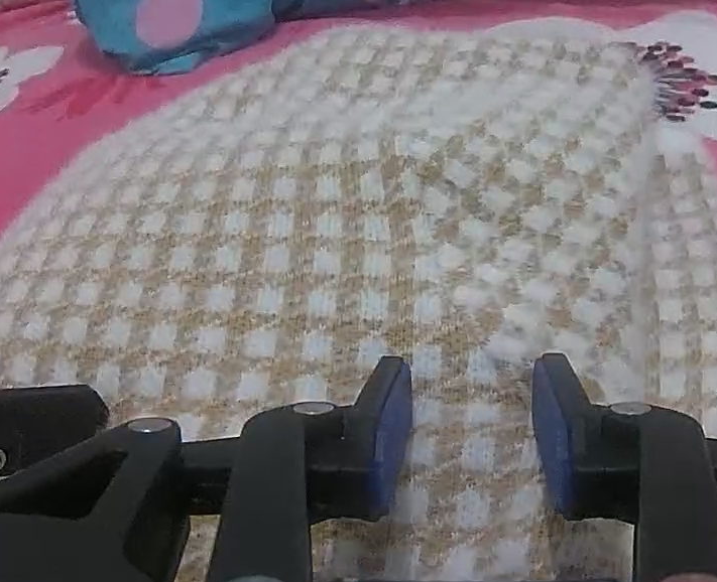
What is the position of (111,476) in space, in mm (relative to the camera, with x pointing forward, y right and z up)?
(88, -31, -23)

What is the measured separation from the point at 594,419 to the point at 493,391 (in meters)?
0.044

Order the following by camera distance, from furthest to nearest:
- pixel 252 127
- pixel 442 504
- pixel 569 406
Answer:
pixel 252 127 → pixel 442 504 → pixel 569 406

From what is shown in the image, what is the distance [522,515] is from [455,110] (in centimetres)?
11.1

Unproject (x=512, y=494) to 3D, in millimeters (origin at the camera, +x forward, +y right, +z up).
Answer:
(131, 27, -37)

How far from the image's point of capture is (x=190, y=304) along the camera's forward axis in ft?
0.557

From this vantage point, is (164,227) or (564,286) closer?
(564,286)

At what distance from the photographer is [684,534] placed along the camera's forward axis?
6.5cm

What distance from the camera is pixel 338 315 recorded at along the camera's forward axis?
0.158 meters

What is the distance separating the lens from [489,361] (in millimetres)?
145

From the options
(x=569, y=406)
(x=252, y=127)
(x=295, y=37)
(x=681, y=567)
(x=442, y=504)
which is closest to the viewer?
(x=681, y=567)

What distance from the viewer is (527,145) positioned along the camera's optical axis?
181 millimetres

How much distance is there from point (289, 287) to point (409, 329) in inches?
1.18

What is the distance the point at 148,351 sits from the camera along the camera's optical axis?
16.5cm

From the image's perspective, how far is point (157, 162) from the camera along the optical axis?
0.207 metres

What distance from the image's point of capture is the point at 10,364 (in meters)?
0.168

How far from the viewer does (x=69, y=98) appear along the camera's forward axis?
22.89 inches

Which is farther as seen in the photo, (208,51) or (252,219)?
(208,51)

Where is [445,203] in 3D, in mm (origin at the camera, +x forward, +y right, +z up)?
(169, 20, 20)

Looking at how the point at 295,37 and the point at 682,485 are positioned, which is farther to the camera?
the point at 295,37

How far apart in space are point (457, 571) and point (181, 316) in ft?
0.270

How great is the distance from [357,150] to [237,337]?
5.7 cm
